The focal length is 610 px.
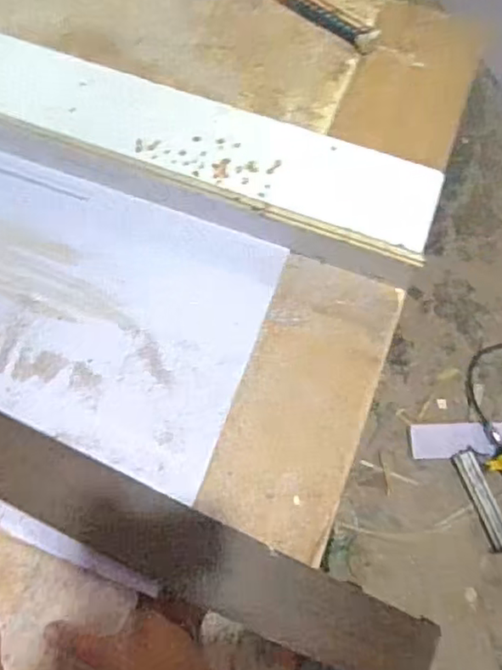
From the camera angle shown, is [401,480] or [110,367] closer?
[110,367]

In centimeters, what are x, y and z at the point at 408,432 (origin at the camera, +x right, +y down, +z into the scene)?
(34.5, 21.0, 137.2)

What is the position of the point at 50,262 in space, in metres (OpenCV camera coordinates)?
(-0.209, -0.076, 0.628)

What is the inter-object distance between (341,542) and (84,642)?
881mm

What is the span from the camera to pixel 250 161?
2.161 ft

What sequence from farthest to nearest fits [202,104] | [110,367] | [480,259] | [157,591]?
[480,259] > [202,104] > [110,367] > [157,591]

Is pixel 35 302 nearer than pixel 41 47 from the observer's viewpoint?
Yes

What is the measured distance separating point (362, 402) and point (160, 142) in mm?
353

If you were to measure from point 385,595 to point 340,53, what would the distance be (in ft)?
3.497

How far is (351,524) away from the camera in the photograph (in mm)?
1332

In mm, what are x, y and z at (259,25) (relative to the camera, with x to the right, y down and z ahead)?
(11, -390, 737)

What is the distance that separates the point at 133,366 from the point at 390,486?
907mm

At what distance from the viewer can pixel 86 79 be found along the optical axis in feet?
2.241

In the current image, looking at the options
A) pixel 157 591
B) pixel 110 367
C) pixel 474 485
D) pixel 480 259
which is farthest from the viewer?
pixel 480 259

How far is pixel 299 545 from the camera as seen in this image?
21.91 inches

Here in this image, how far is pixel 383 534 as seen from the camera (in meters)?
1.325

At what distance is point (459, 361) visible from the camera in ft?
4.625

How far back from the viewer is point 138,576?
54.5 cm

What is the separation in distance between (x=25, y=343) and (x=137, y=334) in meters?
0.110

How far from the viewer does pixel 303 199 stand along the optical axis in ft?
2.107

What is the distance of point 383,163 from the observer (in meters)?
0.659

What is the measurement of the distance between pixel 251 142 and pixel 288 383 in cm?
27.1

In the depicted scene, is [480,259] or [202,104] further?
[480,259]
